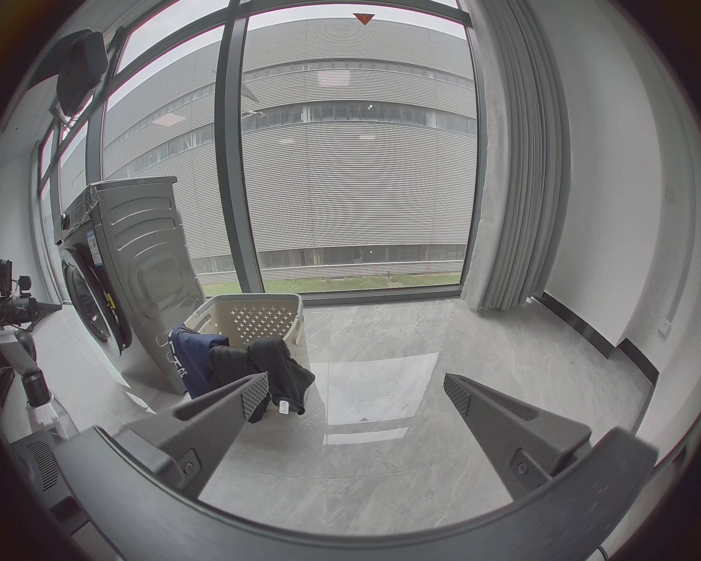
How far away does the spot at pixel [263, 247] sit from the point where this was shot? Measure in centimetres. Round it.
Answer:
112 cm
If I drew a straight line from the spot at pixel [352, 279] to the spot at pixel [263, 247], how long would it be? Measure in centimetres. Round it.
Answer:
60 cm
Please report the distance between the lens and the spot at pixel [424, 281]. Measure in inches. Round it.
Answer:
51 in
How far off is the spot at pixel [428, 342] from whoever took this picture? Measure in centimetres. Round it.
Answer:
88 cm
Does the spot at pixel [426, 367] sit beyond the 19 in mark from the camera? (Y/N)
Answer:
Y
